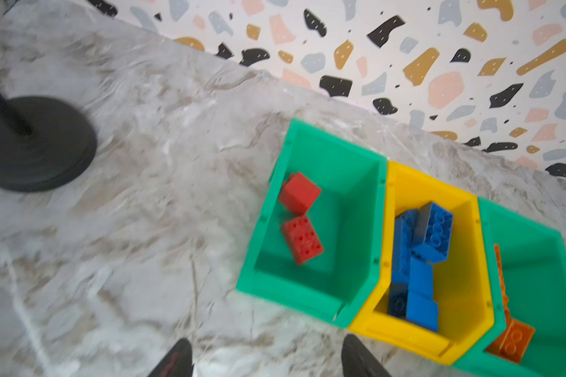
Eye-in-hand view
The approach-axis offset between the TCP and the yellow bin seen at [462, 292] is five inches.
To grasp the red lego seen at [302, 238], the jaws have to slide right.
The side offset from the fingertips to the yellow bin seen at [462, 292] works out to eight inches to the right.
The gap from the gripper tips to the blue brick seen at [432, 236] is around eleven inches.
The distance from the fingertips to the green bin seen at [348, 257] is eight inches.
